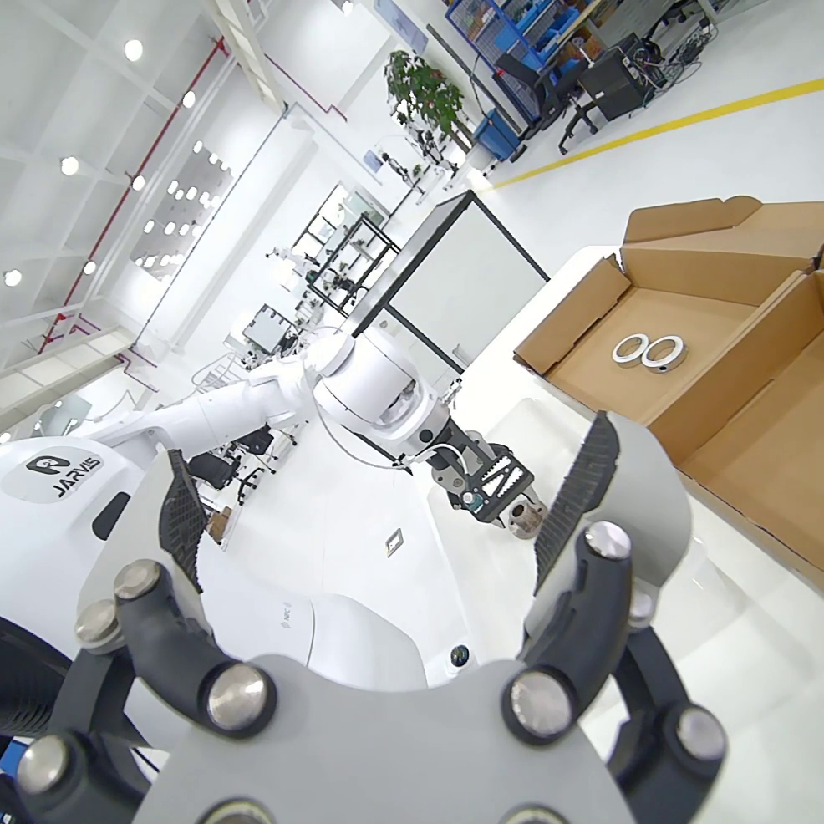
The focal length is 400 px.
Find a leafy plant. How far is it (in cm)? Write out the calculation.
Pixel: (424, 96)
Edges: (387, 82), (461, 108)
Apparent size = √((461 - 387)² + (108 - 82)²) = 78 px
Physical size ≈ 75.1 cm
Depth = focal length · physical size / apparent size = 400 · 75.1 / 78 = 385.1 cm
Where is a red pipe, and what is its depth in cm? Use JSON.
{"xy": [219, 44], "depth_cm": 474.4}
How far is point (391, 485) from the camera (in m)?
2.54
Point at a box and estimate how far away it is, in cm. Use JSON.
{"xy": [821, 390], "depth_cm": 33.0}
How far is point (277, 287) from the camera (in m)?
5.74
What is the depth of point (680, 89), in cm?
249.3
